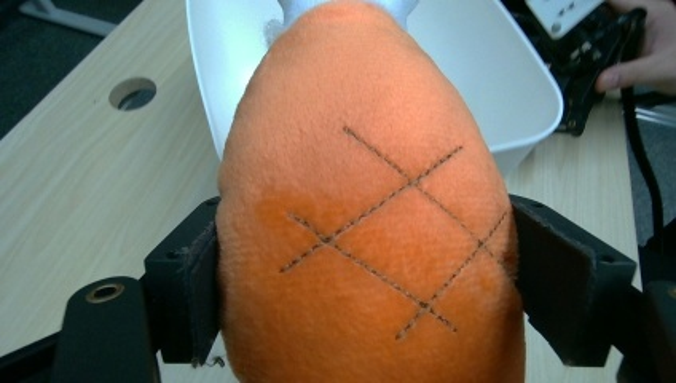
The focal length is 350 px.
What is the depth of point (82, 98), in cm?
36.5
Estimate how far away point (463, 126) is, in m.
0.076
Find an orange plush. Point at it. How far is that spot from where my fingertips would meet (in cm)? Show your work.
Where the fingertips would meet: at (369, 211), depth ~ 11.2 cm
Orange plush: at (367, 232), depth ~ 6.7 cm
Forward = object depth - fingertip depth = 6.7 - 11.2 = -4.5 cm
Right of the fingertips ~ -0.5 cm
Down from the fingertips ~ 0.1 cm
Straight-line distance = sqrt(forward**2 + right**2 + down**2) = sqrt((-4.5)**2 + (-0.5)**2 + 0.1**2) = 4.5 cm
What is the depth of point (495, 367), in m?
0.073
